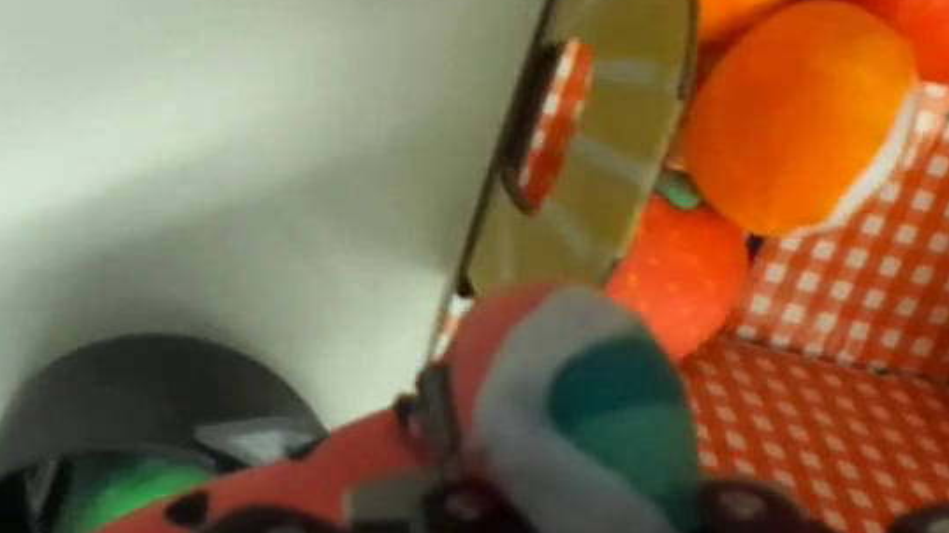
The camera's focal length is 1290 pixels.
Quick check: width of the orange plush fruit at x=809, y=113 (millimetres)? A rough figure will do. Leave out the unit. 46
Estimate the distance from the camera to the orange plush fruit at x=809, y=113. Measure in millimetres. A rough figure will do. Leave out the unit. 293
